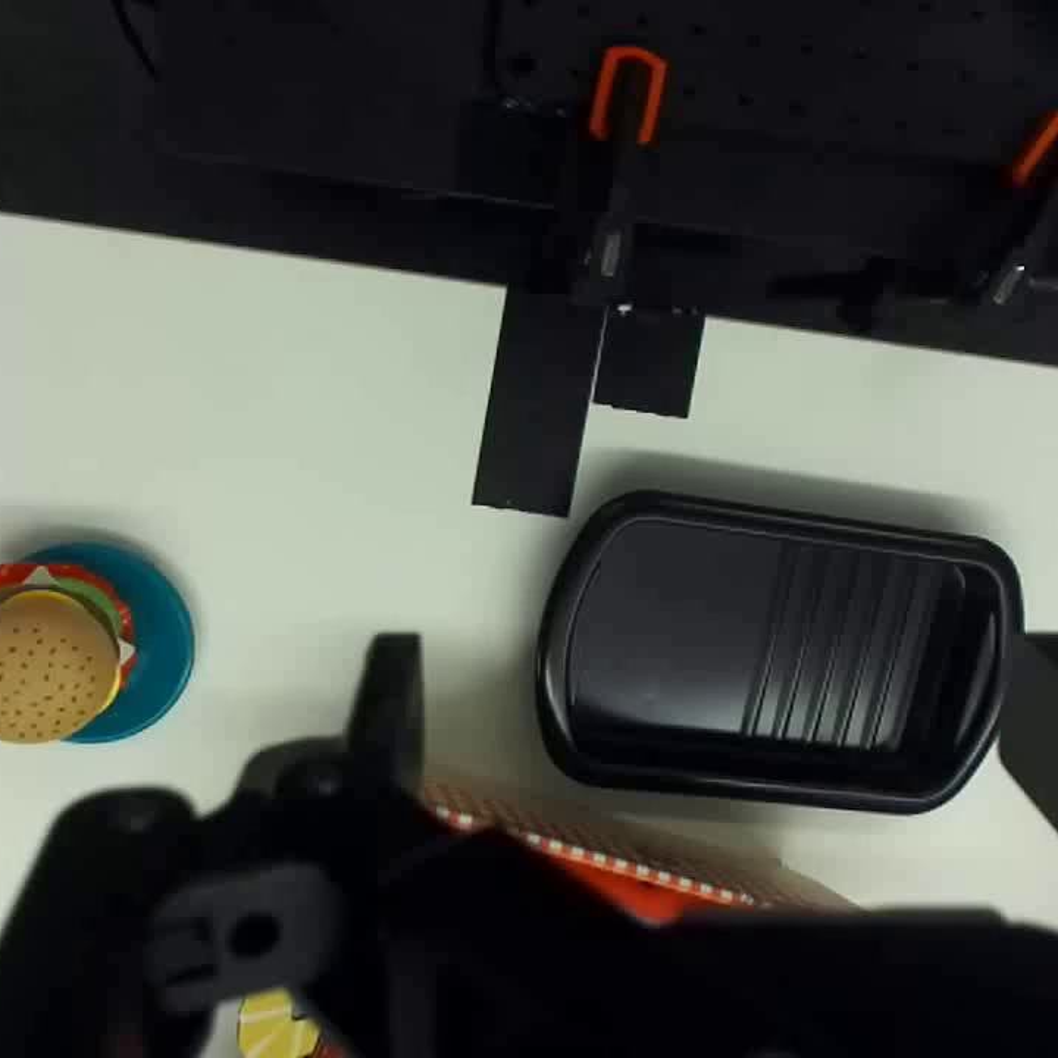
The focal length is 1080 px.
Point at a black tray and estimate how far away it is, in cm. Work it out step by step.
Pixel: (772, 641)
Opposite edges: (759, 797), (796, 513)
Span in the image = sqrt((796 - 759)^2 + (797 - 513)^2) = 286 px
Physical span: about 15.0 cm
Depth = focal length * physical span / span in the image = 1080 * 15.0 / 286 = 56.6 cm
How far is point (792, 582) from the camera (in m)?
0.565
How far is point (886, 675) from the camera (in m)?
0.586
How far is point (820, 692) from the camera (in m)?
0.583
